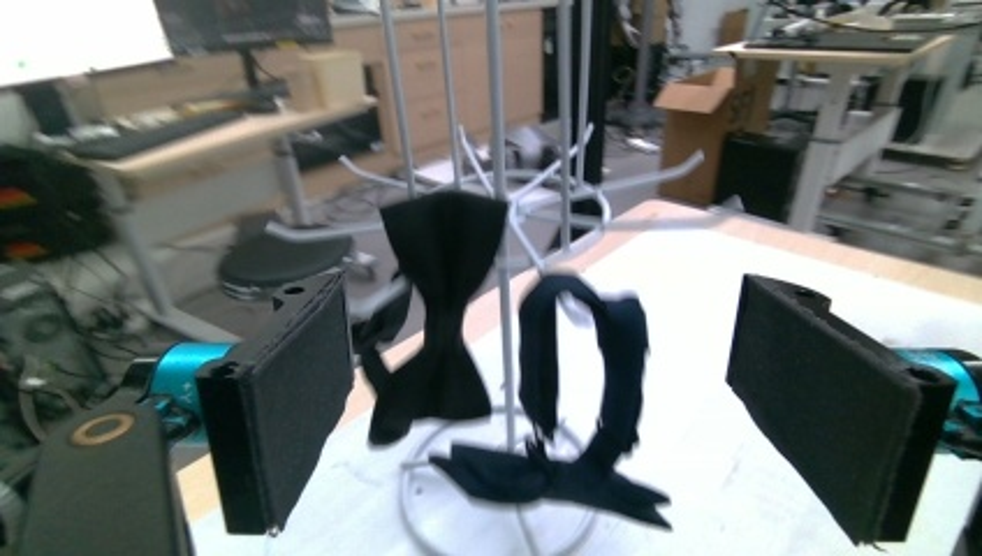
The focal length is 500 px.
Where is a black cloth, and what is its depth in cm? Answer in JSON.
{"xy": [445, 225], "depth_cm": 16.9}
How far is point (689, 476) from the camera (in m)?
0.34
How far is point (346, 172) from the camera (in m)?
2.81
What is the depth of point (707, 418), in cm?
38.9
